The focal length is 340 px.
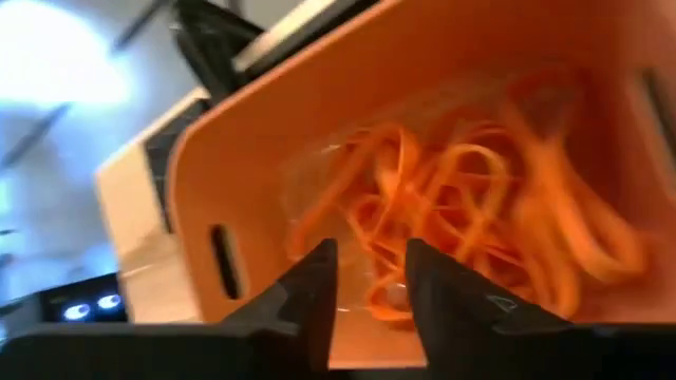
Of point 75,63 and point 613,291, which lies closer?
point 613,291

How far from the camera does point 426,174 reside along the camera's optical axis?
12.6 cm

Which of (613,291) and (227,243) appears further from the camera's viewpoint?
(227,243)

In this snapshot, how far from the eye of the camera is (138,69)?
169.5 cm

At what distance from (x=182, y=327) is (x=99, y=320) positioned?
5.685 ft

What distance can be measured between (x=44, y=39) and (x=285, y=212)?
9.525 ft

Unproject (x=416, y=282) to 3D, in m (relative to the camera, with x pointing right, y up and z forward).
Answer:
(0.020, -0.024, 0.092)

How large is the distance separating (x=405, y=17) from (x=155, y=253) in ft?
0.777

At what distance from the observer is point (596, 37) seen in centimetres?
10.5

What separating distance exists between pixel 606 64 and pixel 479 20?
4.3 cm

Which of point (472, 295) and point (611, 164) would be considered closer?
point (472, 295)

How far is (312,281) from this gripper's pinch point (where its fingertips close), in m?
0.038

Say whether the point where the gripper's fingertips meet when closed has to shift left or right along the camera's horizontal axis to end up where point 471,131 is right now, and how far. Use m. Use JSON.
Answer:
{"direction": "right", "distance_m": 0.037}

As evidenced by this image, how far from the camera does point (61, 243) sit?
2288 mm

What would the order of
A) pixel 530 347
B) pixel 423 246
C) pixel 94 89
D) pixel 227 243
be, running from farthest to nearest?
pixel 94 89, pixel 227 243, pixel 423 246, pixel 530 347

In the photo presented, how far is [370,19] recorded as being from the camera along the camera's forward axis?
10.5 cm

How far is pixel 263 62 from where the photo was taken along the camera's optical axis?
16.5 centimetres

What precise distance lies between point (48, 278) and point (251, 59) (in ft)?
10.310

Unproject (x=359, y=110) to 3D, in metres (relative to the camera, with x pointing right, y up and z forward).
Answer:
(0.008, 0.035, 0.142)

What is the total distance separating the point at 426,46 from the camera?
11.5cm

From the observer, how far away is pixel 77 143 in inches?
81.90

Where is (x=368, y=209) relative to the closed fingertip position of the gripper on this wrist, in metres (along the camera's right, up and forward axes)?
(0.001, 0.013, 0.029)

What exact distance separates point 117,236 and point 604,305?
0.319 m

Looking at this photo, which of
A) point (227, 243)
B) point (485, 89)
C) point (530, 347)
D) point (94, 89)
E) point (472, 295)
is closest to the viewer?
point (530, 347)

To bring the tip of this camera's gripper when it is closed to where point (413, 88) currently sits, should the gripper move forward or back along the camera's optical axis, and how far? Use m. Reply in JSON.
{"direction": "forward", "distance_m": 0.022}

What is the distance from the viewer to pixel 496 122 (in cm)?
11.9

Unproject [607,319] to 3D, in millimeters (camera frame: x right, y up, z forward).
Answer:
(88, -42, 112)
